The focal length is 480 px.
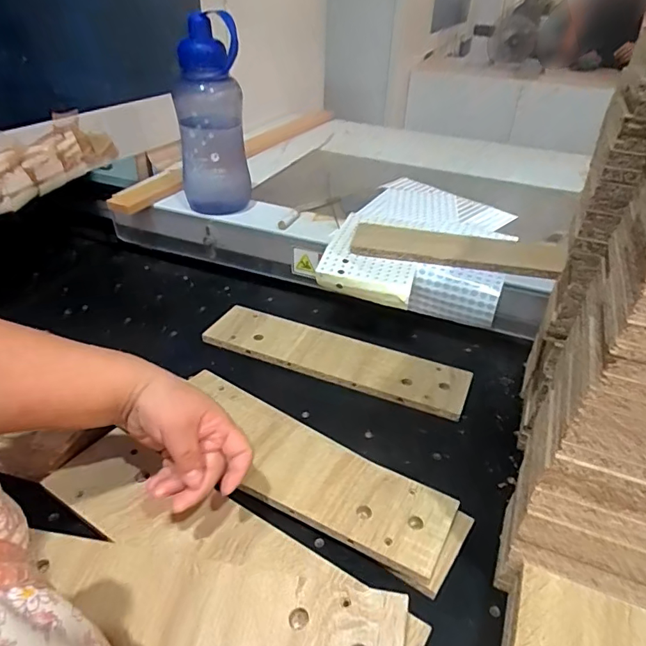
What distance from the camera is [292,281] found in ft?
2.672

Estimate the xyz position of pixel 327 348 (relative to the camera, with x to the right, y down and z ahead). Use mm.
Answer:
(7, 37, 677)

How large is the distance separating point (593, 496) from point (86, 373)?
15.38 inches

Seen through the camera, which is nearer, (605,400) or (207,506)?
(605,400)

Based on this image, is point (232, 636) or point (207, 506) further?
point (207, 506)

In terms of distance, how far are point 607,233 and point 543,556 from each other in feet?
0.919

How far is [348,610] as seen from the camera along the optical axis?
0.337 metres

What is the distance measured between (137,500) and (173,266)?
52.7cm

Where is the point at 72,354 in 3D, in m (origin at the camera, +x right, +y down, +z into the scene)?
(-0.197, 0.026, 0.385)

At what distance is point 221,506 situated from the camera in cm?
45.2

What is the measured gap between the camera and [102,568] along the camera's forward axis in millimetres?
385

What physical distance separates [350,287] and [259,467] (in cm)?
28.9

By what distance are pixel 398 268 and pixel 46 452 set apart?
484 millimetres

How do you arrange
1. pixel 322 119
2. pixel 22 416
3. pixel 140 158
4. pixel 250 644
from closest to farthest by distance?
pixel 250 644 → pixel 22 416 → pixel 140 158 → pixel 322 119

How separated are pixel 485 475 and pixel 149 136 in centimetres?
83.3

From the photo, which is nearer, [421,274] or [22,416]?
[22,416]

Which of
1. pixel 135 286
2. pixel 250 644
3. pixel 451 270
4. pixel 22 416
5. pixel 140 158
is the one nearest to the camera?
pixel 250 644

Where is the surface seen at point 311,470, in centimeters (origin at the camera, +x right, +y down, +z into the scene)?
(-1.1, 15.3, 48.7)

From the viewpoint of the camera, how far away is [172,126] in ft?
3.161

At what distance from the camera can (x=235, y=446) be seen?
0.413 meters

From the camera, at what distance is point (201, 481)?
1.307 feet

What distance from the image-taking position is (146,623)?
0.349 m

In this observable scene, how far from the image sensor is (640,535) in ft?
1.072
